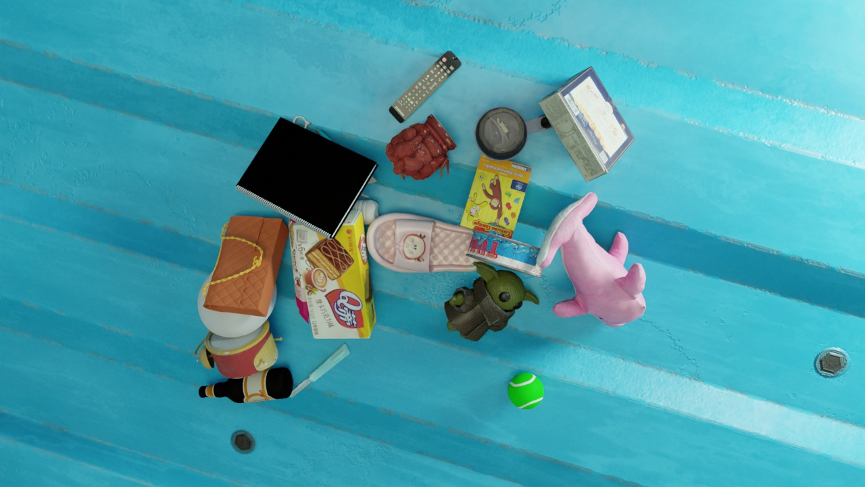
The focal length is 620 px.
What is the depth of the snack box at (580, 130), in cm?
97.0
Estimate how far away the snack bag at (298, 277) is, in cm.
113.3
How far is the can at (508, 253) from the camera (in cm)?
102.3
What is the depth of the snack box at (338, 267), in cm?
110.2
